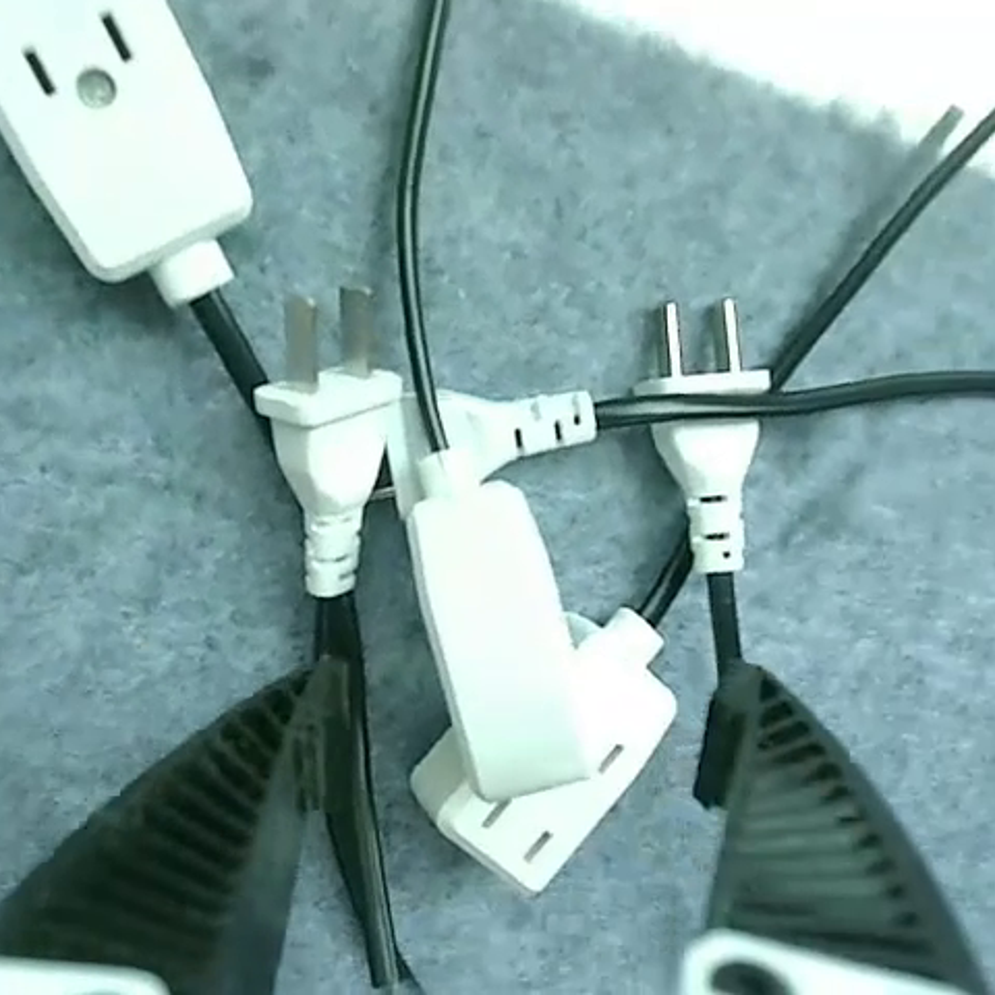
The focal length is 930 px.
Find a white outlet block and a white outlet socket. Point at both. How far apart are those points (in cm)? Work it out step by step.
White outlet block: pixel (521, 687), depth ≈ 15.3 cm
White outlet socket: pixel (106, 125), depth ≈ 13.9 cm
Difference across the image ≈ 10.7 cm
Depth difference = 15.3 − 13.9 = 1.4 cm
Total distance = √(difference across the image² + depth difference²) = √(10.7² + 1.4²) = 10.8 cm
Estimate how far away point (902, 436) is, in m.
0.209
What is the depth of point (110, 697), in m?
0.181
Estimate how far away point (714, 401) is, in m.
0.182
